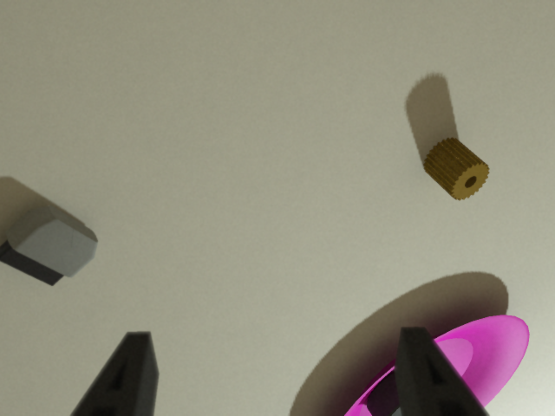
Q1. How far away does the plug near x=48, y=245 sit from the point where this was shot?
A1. 23.8 cm

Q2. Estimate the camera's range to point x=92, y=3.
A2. 20.1 cm

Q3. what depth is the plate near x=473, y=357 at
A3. 51.4 cm

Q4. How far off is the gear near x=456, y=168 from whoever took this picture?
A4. 31.6 cm

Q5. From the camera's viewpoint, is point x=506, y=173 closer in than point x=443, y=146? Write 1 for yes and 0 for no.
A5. 0

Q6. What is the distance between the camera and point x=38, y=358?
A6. 28.8 cm

